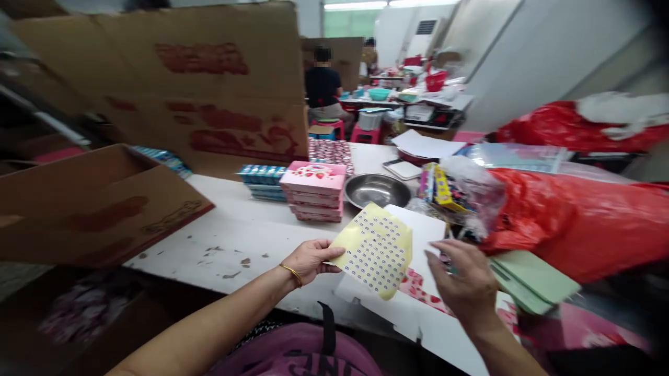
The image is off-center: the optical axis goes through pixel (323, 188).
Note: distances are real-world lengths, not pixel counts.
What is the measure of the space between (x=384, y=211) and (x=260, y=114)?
1.757 feet

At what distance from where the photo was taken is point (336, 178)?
0.505 m

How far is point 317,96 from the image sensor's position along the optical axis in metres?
1.974

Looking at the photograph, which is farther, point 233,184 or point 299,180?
point 233,184

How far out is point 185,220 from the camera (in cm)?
68.6

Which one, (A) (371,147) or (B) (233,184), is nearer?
(B) (233,184)

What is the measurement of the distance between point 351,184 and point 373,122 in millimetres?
1527

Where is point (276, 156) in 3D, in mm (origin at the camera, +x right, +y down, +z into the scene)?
(-200, -184, 705)

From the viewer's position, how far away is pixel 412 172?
92.5 centimetres

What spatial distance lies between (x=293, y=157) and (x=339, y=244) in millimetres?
505

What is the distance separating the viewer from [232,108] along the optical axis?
53.9cm

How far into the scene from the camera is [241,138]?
652 mm

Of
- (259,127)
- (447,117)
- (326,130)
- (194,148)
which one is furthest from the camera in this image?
(326,130)

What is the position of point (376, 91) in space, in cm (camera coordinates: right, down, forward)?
(71.2, -174.4, 221.4)

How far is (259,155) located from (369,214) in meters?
0.603

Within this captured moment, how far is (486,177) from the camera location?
1.795ft

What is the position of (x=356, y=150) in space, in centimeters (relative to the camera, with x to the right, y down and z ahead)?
(22.7, -35.2, 111.7)

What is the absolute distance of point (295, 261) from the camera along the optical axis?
25.4 cm

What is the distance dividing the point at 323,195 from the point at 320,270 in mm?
289

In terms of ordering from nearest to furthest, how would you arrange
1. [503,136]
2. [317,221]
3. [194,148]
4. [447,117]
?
1. [317,221]
2. [194,148]
3. [503,136]
4. [447,117]

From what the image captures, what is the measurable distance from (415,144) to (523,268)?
83.0 cm

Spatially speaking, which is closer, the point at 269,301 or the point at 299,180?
the point at 269,301

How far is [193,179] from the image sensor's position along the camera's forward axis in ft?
2.959
